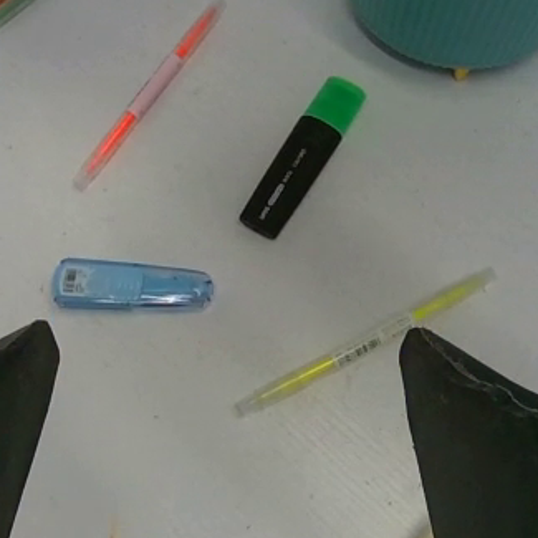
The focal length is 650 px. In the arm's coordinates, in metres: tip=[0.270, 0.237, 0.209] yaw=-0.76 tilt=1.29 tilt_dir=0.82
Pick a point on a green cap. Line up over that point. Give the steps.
Green cap: at (336, 105)
Where the gripper would land: (254, 453)
Gap right in the picture ≈ 0.047 m
Gap up in the picture ≈ 0.193 m
Picture right, in the arm's axes = (cos(yaw), sin(yaw)) = (cos(-0.76), sin(-0.76)) = (0.725, -0.689)
Picture up, in the arm's axes = (-sin(yaw), cos(yaw)) = (0.689, 0.725)
Move = gap right × picture right + gap up × picture up = 0.047 × (0.725, -0.689) + 0.193 × (0.689, 0.725) = (0.167, 0.108) m
Goal = tip + move = (0.270, 0.237) + (0.167, 0.108) = (0.437, 0.345) m
Distance to move = √(0.167² + 0.108²) = 0.199 m
Lined up before the move (within 0.02 m)? 0.199 ≥ 0.02, so no
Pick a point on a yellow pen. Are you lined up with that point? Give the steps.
Yellow pen: at (391, 328)
Where the gripper would land: (254, 453)
Gap right in the picture ≈ 0.072 m
Gap up in the picture ≈ 0.063 m
Picture right, in the arm's axes = (cos(yaw), sin(yaw)) = (cos(-0.76), sin(-0.76)) = (0.725, -0.689)
Picture up, in the arm's axes = (-sin(yaw), cos(yaw)) = (0.689, 0.725)
Move = gap right × picture right + gap up × picture up = 0.072 × (0.725, -0.689) + 0.063 × (0.689, 0.725) = (0.096, -0.004) m
Goal = tip + move = (0.270, 0.237) + (0.096, -0.004) = (0.366, 0.233) m
Distance to move = √(0.096² + (-0.004)²) = 0.096 m
Lined up (within 0.02 m)? 0.096 ≥ 0.02, so no
